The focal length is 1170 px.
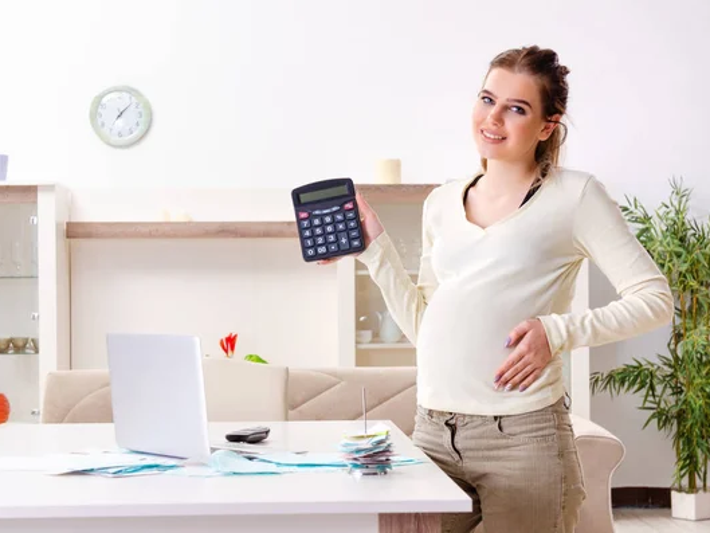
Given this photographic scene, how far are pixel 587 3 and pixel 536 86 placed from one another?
356 cm

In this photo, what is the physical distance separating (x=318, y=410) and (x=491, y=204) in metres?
1.65

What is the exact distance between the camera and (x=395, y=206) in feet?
16.2

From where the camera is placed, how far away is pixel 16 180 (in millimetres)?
4872

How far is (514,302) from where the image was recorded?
182 centimetres

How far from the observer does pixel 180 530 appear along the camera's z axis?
1603mm

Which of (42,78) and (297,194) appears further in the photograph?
(42,78)

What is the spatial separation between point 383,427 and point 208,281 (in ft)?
9.73

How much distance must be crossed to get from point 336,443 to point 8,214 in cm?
303

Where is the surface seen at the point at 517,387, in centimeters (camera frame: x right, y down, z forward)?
(25, 18, 178)

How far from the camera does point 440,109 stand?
5.24 m

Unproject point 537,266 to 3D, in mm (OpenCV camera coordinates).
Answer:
(284, 0, 1824)

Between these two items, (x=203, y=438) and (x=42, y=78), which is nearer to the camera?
(x=203, y=438)

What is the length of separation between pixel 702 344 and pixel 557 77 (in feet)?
10.2

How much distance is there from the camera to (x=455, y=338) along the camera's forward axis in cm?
183

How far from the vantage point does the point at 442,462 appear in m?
1.88

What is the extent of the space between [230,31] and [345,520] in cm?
388

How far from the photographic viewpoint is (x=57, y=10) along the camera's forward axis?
5.17 meters

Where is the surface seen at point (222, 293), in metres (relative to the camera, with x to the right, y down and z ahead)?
(-0.59, 0.12, 5.20)

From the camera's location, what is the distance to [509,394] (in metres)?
1.79

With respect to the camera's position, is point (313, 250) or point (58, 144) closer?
point (313, 250)
